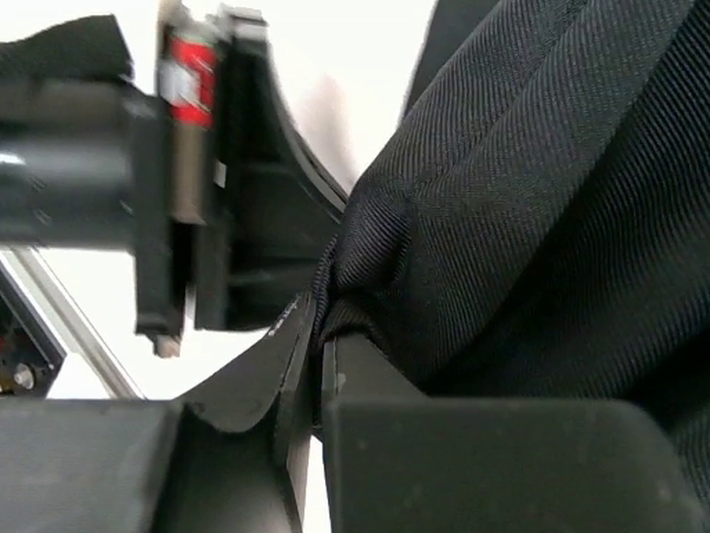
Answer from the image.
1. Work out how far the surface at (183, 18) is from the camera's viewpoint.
The camera is 13.9 cm from the surface at (183, 18).
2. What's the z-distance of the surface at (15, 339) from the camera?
Close to 41.0 cm.
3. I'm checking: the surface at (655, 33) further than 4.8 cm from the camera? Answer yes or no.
Yes.
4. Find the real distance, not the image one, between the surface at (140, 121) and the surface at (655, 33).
12.5 cm
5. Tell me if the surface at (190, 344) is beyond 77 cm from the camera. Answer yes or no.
No.
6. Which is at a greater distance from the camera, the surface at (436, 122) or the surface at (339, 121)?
My answer is the surface at (339, 121).
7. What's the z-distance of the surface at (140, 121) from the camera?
Estimated at 14.1 cm.
